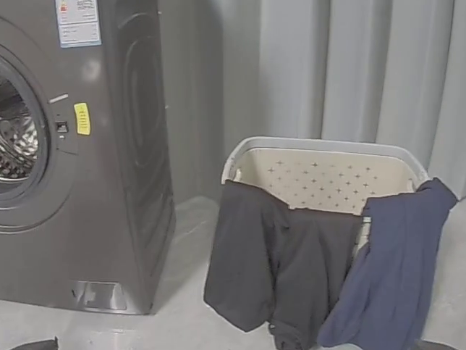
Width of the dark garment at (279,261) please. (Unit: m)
Approximately 0.239 m
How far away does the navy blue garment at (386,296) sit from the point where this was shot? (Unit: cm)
Approximately 59.7 cm
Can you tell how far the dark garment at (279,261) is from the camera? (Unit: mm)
Approximately 636 mm
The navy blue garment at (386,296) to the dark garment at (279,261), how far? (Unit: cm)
Approximately 19.7 cm
